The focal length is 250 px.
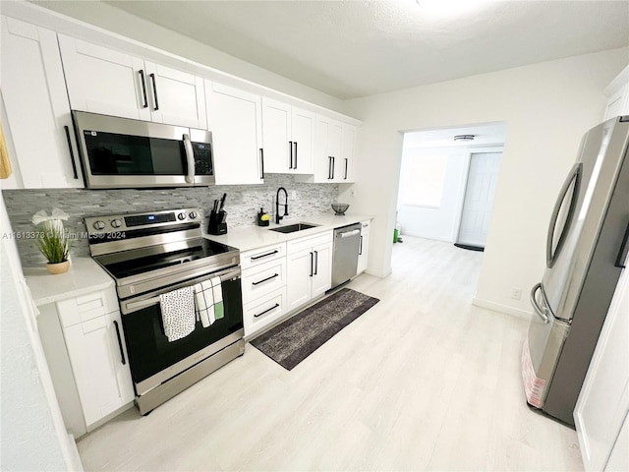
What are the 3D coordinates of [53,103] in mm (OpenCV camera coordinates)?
(-1378, -698, 1334)

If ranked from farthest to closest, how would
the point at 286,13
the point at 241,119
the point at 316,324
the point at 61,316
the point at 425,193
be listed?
the point at 425,193
the point at 316,324
the point at 241,119
the point at 286,13
the point at 61,316

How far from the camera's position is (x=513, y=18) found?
1.69 meters

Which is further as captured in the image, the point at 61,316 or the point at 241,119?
the point at 241,119

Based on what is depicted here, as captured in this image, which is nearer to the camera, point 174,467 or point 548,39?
point 174,467

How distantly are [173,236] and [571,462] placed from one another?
2.92m

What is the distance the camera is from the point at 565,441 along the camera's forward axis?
1519 mm

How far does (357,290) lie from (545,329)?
1956 millimetres

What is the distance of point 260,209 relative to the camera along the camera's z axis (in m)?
2.88

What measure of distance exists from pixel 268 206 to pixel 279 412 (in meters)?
2.03

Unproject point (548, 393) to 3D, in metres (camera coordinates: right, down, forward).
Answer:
(1.51, 1.02, 1.63)

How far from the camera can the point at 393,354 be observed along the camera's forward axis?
220 centimetres

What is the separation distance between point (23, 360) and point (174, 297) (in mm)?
1090

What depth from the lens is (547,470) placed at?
53.6 inches

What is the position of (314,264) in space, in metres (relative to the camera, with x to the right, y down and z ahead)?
(-0.01, 0.31, 2.78)

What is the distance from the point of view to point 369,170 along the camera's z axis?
3.61m

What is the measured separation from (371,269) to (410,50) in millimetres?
2701

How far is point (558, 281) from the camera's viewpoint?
1619mm

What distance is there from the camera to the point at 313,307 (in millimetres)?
2900

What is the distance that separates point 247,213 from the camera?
2746 mm

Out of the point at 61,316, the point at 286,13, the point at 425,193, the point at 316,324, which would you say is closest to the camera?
the point at 61,316

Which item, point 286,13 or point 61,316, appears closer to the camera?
point 61,316

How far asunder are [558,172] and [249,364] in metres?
3.31
